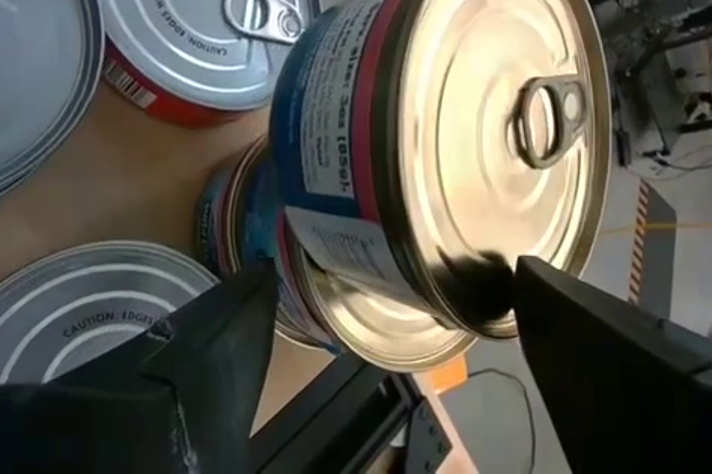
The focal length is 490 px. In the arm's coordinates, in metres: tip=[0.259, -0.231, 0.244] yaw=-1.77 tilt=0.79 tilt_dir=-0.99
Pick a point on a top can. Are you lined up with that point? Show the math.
Top can: pixel (444, 143)
Where the gripper would land if lowered straight down: (407, 282)
Error right in the image: about -0.006 m, after correcting for the viewing angle (in raw pixels, the point is right of the landing spot)
Error up in the image: about 0.026 m
Image right, in the arm's axes = (cos(yaw), sin(yaw)) = (cos(-1.77), sin(-1.77)) = (-0.198, -0.980)
Image up, in the arm's axes = (-sin(yaw), cos(yaw)) = (0.980, -0.198)
Move = error right * image right + error up * image up = -0.006 * (-0.198, -0.980) + 0.026 * (0.980, -0.198) = (0.027, 0.001) m
Target = tip + move = (0.259, -0.231) + (0.027, 0.001) = (0.286, -0.230) m
Length of the move = sqrt(0.027^2 + 0.001^2) = 0.027 m
Lined up (within 0.02 m)? 0.027 >= 0.02, so no
